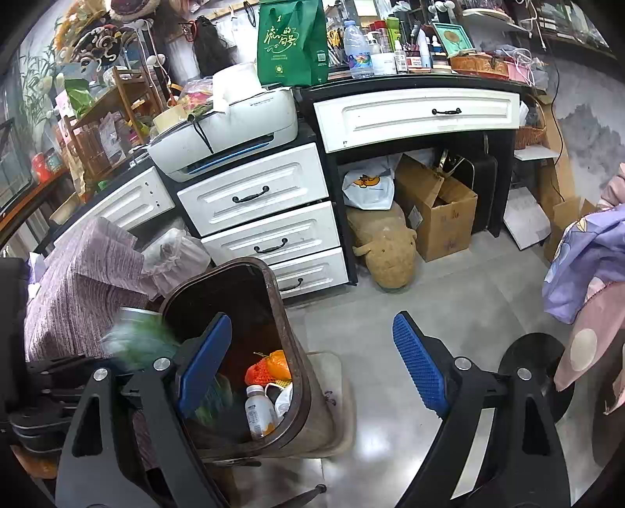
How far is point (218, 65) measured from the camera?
0.65m

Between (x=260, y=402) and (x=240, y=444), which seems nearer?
(x=240, y=444)

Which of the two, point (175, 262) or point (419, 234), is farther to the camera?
point (419, 234)

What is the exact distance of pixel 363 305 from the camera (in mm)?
894

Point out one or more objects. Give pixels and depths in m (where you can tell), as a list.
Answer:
- net bag (266,367)
- bottle (260,414): 0.394 m
- cardboard box (441,218): 0.823 m
- bin (301,375): 0.219 m
- tan plush toy (387,253): 0.811 m

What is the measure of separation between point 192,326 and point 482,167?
1104 mm

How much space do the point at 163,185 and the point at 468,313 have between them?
1116mm

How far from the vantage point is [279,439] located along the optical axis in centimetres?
17.0

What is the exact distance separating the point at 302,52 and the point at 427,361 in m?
0.70

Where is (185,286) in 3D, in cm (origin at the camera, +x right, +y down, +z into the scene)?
(-22.6, 5.8, 38.1)

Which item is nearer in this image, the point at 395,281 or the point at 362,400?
the point at 362,400

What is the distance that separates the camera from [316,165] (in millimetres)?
635

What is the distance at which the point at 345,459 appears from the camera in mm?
498

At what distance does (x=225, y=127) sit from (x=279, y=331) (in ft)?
1.59

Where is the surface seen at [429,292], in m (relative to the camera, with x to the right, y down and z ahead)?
(0.453, 0.154, 0.854)

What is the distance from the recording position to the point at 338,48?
62.7cm

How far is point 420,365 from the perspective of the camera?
0.08 meters

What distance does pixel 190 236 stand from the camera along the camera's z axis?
72.1cm
